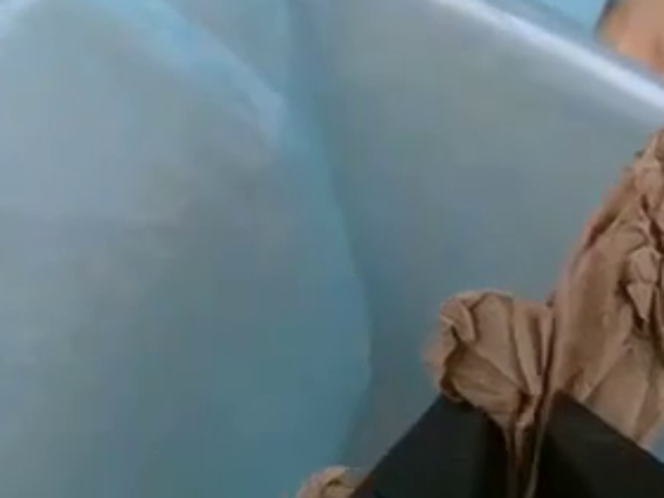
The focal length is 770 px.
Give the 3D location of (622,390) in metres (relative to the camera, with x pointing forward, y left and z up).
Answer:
(0.099, -0.040, -0.019)

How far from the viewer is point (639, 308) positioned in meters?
0.10

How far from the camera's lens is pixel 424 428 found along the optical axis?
89mm

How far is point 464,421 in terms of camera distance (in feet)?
0.30

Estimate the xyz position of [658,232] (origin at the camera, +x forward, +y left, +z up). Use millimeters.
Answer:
(102, -45, 2)

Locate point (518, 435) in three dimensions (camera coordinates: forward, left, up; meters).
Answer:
(0.095, -0.024, -0.024)

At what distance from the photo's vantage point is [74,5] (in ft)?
0.52

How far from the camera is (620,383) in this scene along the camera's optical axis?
0.326 ft

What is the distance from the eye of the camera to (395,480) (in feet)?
0.24

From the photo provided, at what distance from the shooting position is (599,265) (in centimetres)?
10.1

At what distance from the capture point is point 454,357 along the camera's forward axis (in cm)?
9.9

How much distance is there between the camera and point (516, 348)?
0.320 feet
